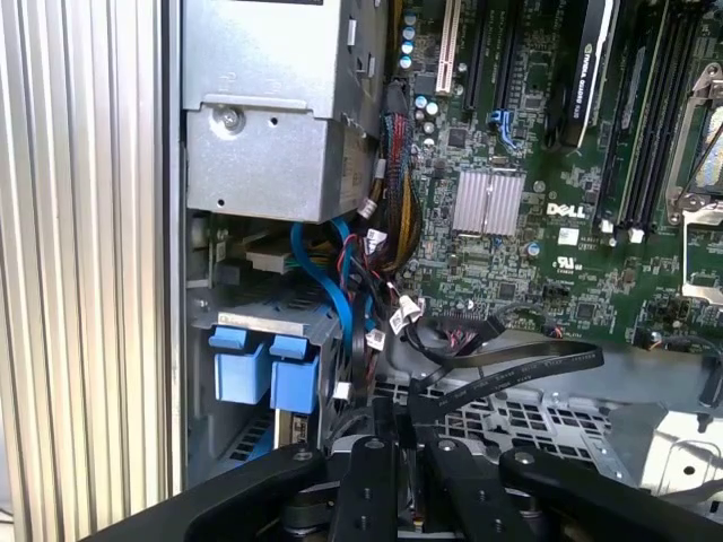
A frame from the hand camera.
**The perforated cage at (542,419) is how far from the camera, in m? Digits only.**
0.331

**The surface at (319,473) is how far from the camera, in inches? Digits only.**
4.1

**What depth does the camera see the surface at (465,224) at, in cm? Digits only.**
31.5

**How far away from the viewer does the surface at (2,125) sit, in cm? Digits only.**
38.2

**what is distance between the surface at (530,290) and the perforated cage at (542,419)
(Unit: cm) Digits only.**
9.7

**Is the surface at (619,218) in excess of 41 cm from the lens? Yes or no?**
No

